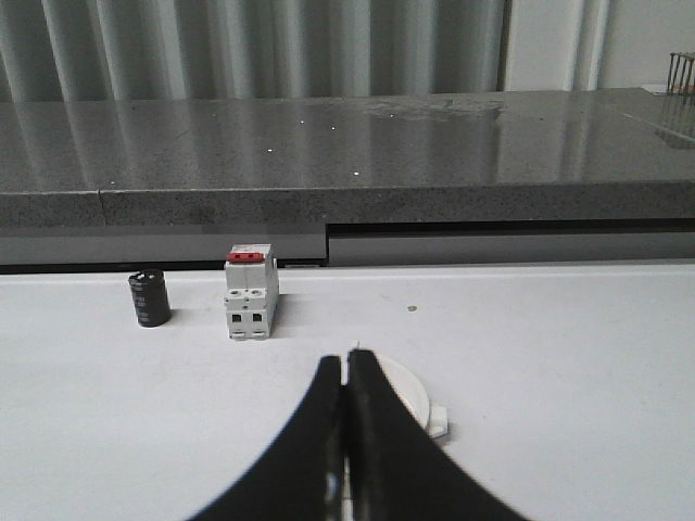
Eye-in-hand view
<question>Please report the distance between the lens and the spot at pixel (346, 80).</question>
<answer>roughly 40.6 in</answer>
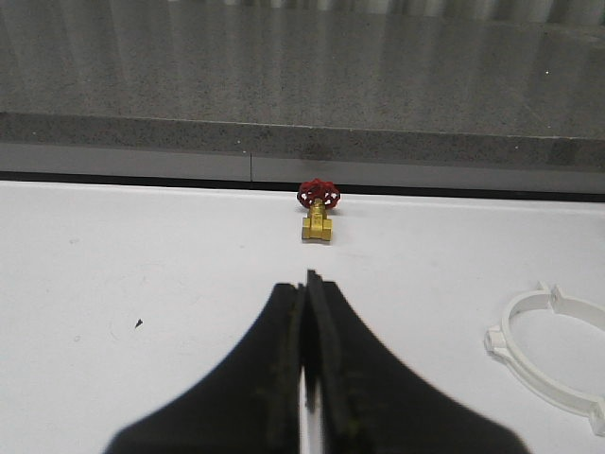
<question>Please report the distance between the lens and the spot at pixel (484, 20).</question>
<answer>roughly 40.2 in</answer>
